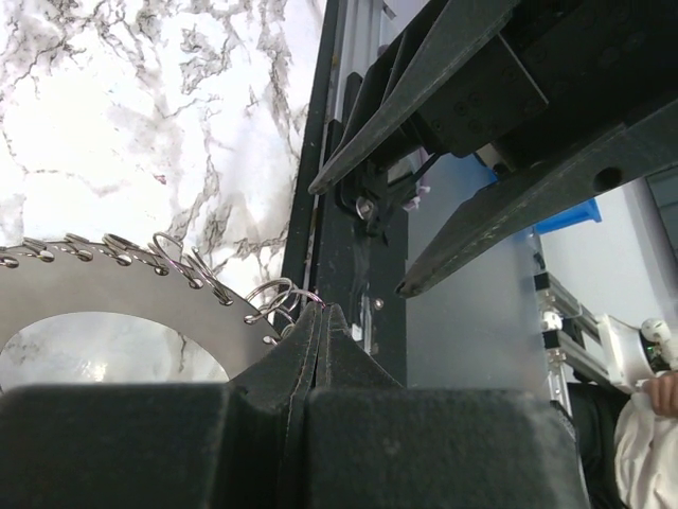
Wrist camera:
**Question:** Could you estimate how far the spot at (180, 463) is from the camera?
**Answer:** 1.2 in

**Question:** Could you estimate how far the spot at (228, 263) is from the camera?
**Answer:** 11.7 in

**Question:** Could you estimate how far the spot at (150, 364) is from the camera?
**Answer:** 9.4 in

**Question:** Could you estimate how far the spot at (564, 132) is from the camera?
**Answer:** 6.4 in

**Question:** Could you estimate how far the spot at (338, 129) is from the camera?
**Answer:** 17.6 in

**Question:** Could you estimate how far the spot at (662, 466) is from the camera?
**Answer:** 31.5 in

